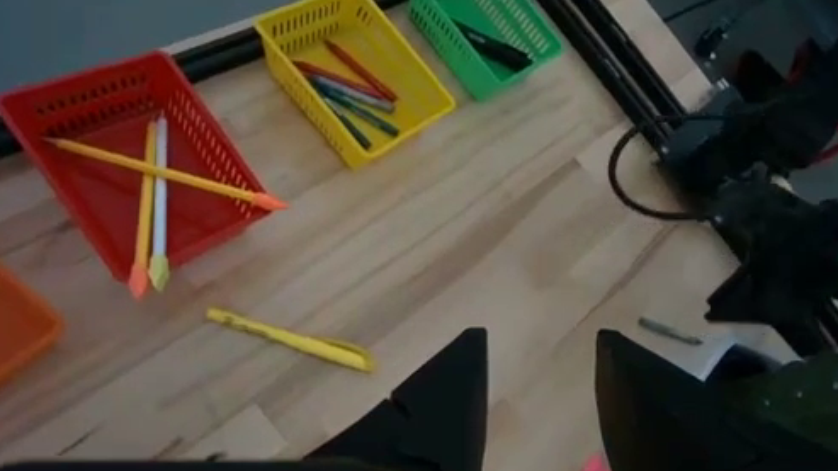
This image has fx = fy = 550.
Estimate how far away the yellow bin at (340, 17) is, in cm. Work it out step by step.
Actual span ≈ 11.8 cm
Edge pixels: (301, 107), (397, 30)
Span in the image = √((397 − 301)² + (107 − 30)²) = 123 px
Distance = focal length × actual span / span in the image = 550 × 11.8 / 123 = 52.8 cm
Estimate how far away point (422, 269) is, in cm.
51.2
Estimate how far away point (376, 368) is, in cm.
46.6
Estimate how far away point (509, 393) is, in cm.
51.4
